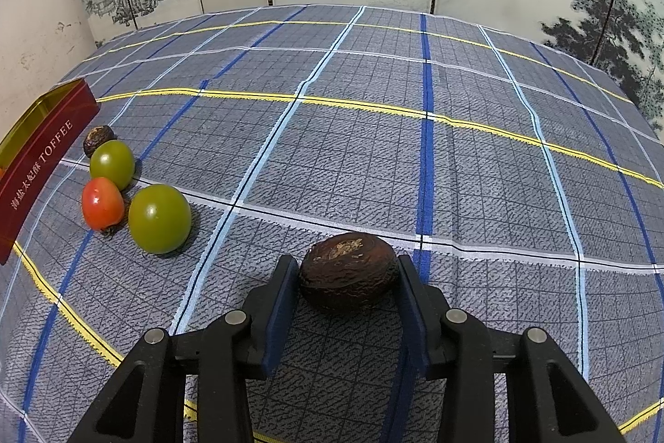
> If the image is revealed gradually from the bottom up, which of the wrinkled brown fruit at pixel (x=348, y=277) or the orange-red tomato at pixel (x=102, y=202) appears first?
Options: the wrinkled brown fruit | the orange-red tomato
the wrinkled brown fruit
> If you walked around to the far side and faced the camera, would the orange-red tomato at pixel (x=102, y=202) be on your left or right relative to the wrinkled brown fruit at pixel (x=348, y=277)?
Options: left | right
right
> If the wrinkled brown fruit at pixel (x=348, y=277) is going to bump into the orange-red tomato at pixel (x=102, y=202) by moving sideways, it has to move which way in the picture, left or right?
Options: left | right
left
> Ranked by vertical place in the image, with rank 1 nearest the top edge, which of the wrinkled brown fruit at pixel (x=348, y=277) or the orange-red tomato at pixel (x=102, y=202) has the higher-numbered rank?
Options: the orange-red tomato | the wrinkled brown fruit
the wrinkled brown fruit
